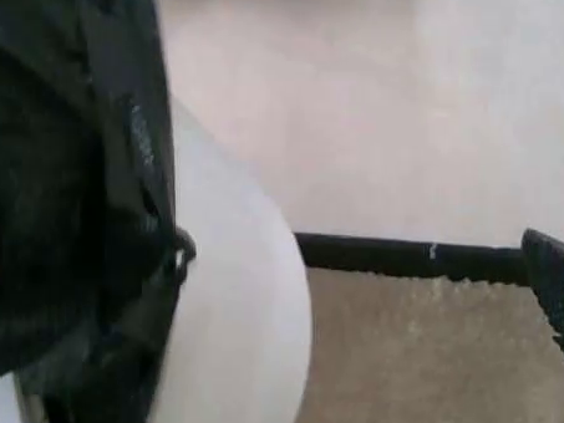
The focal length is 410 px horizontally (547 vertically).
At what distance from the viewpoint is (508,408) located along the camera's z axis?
1.533ft

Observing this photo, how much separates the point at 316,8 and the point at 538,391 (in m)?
0.426

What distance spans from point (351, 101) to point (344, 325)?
24.7 centimetres

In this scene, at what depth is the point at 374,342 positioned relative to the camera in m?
0.547

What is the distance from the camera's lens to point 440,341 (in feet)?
1.735

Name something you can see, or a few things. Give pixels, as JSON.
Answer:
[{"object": "bag", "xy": [15, 164]}]

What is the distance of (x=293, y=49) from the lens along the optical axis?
42.5 centimetres

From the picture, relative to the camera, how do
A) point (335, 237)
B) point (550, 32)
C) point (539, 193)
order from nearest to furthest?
point (550, 32), point (539, 193), point (335, 237)

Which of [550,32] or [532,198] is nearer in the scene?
[550,32]

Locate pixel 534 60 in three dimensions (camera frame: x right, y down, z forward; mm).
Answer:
(236, -106, 366)

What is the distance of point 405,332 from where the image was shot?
21.46 inches

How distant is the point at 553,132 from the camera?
0.403m

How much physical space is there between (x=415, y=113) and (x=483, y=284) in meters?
0.243

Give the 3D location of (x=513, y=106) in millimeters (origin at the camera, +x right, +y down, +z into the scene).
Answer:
(235, -80, 398)

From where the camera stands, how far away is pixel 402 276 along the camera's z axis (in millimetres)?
586

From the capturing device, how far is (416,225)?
53.2cm

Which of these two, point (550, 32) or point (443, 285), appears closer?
point (550, 32)

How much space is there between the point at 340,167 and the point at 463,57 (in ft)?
0.568
